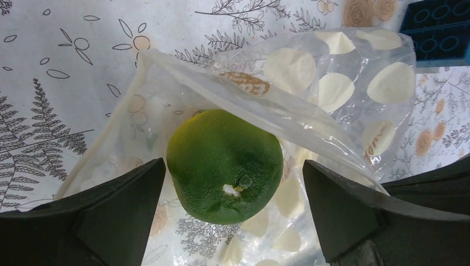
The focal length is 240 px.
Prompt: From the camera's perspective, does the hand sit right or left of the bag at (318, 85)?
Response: Left.

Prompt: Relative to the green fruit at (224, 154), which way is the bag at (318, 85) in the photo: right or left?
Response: Right.

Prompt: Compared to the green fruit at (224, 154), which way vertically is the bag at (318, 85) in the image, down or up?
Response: Up.

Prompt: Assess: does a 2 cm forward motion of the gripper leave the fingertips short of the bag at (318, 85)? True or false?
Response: True.

